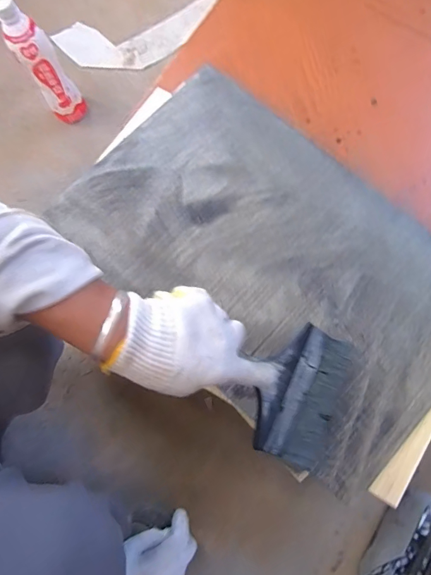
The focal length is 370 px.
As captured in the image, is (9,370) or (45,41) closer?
(9,370)

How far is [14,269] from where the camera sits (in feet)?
0.96

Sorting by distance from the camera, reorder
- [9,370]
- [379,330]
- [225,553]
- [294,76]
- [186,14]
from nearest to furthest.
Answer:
[9,370] → [379,330] → [225,553] → [294,76] → [186,14]

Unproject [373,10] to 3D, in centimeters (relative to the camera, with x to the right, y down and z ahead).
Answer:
(28.1, -46.6, 68.9)

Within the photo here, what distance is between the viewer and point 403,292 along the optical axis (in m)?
0.47

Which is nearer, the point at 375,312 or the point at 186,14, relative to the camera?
the point at 375,312

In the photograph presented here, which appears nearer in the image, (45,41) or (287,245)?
(287,245)

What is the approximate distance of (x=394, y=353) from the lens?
0.45m

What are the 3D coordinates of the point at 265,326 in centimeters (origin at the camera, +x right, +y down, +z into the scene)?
(7.1, 5.7, 48.5)

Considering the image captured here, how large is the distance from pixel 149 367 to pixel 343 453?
0.27 metres

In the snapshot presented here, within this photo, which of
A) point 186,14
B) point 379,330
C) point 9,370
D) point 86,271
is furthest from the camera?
point 186,14

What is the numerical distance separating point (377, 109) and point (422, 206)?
0.598 ft

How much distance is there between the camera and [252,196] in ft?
1.82

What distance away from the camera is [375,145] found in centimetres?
61.2

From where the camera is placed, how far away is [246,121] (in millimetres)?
601

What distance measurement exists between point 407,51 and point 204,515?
2.740 feet

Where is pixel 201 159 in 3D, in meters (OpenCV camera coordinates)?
(-0.014, -0.179, 0.588)

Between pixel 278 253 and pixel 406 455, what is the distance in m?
0.31

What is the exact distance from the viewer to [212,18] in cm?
72.6

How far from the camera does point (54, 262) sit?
31.2 cm

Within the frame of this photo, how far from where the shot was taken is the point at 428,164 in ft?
1.91

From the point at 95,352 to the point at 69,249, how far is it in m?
0.09

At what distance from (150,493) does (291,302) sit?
36.3cm
